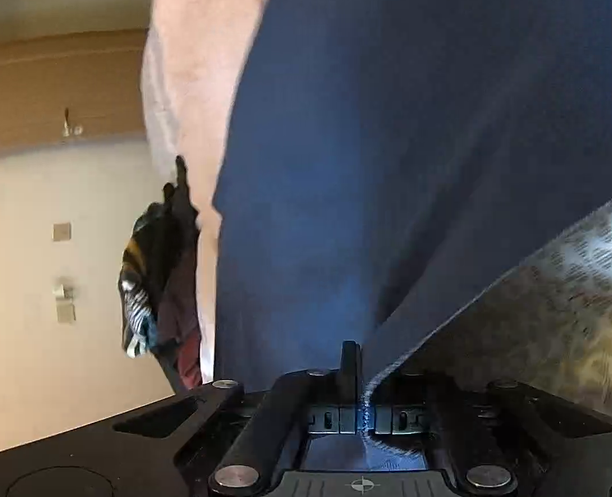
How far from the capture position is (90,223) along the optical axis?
177.3 cm

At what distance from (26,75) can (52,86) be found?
178mm

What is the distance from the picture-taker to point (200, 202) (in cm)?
78.0

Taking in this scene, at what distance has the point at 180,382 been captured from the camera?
2.640 feet

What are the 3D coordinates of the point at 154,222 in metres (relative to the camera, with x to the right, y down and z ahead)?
(-0.327, -0.056, 0.874)

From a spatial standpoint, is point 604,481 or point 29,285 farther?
point 29,285

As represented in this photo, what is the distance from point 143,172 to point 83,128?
375 millimetres

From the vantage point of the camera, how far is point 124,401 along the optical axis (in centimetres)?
164.5

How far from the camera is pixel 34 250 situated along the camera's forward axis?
1645mm

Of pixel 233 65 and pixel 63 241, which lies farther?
pixel 63 241

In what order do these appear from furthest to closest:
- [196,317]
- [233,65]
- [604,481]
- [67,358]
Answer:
[67,358], [196,317], [233,65], [604,481]

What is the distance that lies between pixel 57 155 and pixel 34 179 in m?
0.159

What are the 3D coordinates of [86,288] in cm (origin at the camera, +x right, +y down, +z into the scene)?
(-97.5, 16.8, 170.4)

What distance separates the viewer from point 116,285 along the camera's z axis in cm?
175.7

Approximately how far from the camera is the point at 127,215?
1.845m

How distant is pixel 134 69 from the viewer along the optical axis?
6.239ft

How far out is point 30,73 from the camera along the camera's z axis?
167.8 cm

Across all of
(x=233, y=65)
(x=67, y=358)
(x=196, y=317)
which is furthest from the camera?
(x=67, y=358)

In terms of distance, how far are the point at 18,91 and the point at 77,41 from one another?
0.403 m

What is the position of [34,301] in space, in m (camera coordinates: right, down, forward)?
(-1.204, 0.222, 1.597)

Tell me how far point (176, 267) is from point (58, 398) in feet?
4.074

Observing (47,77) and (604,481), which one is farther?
(47,77)

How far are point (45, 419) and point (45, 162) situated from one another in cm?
114.8
